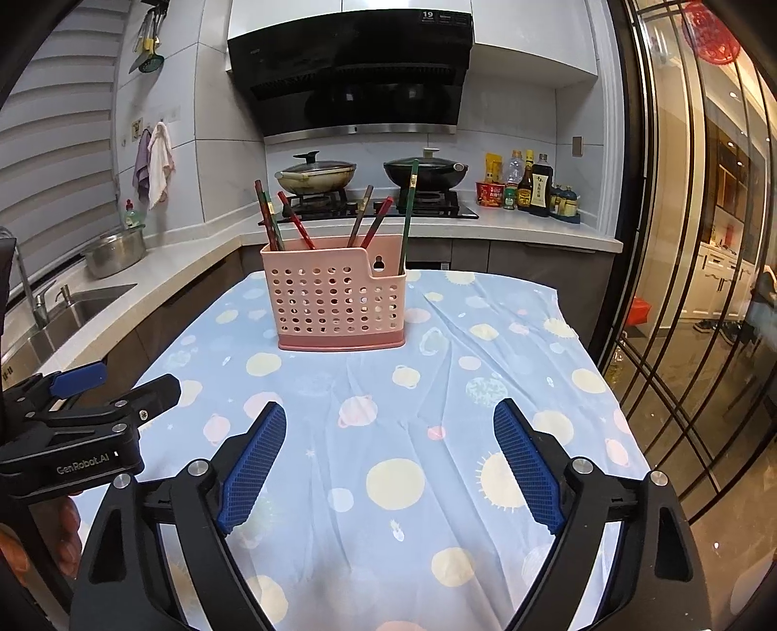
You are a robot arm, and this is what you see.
Question: Can you estimate how wide the basket actually is?
A. 0.178 meters B. 0.093 meters
Answer: A

Question: Which of these two is further from the camera: the basket, the red chopstick seen at (387, 202)?
A. the red chopstick B. the basket
Answer: B

